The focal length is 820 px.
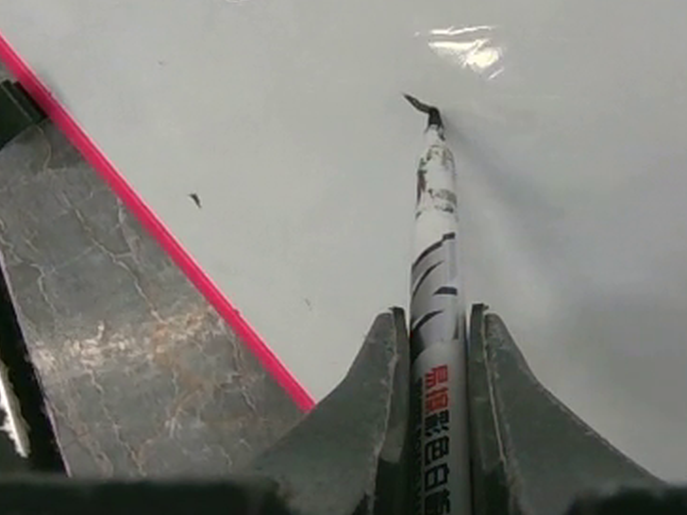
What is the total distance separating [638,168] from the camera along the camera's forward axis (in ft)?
0.537

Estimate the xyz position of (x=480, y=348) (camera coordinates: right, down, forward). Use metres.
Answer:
(0.021, 0.013, 0.120)

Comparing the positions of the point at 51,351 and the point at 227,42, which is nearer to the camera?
the point at 227,42

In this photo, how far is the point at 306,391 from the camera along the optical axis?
0.257 m

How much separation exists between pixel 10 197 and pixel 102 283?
39 millimetres

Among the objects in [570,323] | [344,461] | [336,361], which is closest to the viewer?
[344,461]

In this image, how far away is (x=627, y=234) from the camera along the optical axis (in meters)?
0.173

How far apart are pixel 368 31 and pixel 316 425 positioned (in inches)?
4.36

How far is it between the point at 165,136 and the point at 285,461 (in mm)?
164

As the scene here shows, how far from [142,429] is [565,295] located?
161mm

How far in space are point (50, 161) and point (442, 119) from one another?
5.80 inches

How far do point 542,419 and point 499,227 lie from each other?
0.339 feet

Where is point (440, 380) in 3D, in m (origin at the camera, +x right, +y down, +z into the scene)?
(0.013, 0.016, 0.107)

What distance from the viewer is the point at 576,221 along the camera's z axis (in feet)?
0.585

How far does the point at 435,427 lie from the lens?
0.095m

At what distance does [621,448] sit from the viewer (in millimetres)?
205

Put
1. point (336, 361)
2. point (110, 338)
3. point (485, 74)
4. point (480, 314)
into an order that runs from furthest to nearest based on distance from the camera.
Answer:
1. point (110, 338)
2. point (336, 361)
3. point (485, 74)
4. point (480, 314)

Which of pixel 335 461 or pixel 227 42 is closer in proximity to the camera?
pixel 335 461

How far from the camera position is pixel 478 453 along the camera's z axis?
86 millimetres

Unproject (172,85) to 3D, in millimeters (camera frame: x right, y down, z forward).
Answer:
(-43, -45, 220)

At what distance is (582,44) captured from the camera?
0.513 ft

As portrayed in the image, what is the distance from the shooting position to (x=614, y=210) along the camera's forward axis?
0.172 metres
